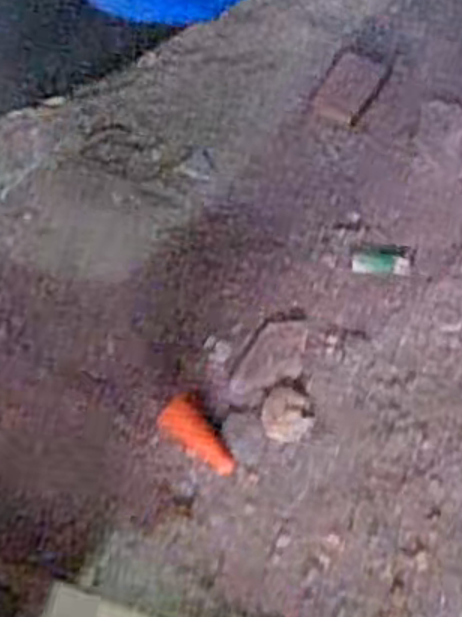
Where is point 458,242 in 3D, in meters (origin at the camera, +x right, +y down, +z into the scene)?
(0.105, -0.030, 0.427)

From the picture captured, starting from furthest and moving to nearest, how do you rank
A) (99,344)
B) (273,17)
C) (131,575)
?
(273,17) → (99,344) → (131,575)

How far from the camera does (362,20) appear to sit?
483 millimetres

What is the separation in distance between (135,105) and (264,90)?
65 millimetres

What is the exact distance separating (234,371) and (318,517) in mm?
69

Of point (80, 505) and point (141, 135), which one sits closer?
point (80, 505)

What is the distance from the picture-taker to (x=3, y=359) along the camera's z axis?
0.426 meters

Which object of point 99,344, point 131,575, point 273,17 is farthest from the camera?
point 273,17

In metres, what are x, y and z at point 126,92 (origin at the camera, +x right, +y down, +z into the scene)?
(-0.053, -0.110, 0.474)

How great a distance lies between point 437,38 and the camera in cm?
47.5

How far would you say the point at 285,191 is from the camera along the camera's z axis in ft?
1.444

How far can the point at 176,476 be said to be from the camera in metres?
0.399

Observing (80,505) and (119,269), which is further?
(119,269)

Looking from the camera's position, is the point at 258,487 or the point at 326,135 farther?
the point at 326,135

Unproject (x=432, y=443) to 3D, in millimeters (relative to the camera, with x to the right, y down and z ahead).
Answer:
(84, 56, 395)

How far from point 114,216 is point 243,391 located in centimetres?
10.8

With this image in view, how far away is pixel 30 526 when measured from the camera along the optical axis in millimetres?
396

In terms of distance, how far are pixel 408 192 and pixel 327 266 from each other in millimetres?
56

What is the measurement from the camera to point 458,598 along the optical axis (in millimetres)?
372

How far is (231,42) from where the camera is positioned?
48.3cm

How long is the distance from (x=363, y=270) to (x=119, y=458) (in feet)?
0.433

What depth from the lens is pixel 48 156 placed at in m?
0.466

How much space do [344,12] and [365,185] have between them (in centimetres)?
11.0
